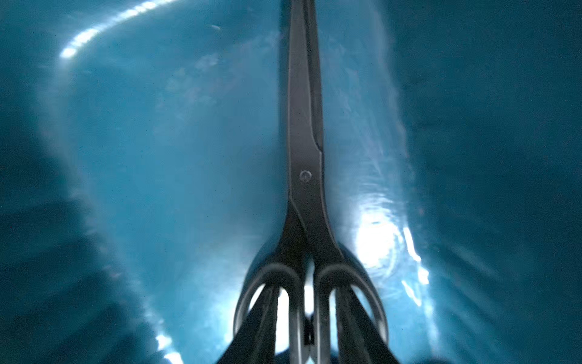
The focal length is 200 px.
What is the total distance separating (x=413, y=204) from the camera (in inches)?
3.70

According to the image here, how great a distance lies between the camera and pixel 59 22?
8.0 centimetres

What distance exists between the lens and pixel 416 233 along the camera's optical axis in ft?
0.316

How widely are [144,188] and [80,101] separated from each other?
41 mm

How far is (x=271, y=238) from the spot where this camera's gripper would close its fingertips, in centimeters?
2.7

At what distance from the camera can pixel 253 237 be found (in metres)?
0.098

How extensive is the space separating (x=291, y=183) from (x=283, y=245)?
1.09 inches

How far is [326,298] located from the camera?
91 mm

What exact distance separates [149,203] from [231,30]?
0.080 meters

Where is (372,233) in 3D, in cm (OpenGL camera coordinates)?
(3.8, -2.4, -9.7)

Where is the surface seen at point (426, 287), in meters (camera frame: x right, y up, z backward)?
(0.066, -0.050, -0.101)

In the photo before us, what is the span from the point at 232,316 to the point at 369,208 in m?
0.087

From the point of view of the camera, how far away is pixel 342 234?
0.320ft

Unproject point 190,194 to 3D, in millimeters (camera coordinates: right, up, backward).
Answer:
(-47, -6, -94)

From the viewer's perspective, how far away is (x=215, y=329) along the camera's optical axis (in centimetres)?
10.7

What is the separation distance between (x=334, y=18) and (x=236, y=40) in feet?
0.132

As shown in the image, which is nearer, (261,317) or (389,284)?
(261,317)

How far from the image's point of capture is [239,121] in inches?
3.49

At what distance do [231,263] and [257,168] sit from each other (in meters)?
0.046

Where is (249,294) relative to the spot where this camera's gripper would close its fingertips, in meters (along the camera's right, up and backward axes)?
(-0.021, 0.000, -0.002)

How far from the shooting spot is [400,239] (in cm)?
9.7

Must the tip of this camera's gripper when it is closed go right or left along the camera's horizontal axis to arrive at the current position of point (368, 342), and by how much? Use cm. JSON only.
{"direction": "right", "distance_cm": 2.0}

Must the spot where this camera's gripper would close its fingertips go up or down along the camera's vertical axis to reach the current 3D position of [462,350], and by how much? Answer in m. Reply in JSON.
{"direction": "down", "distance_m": 0.024}
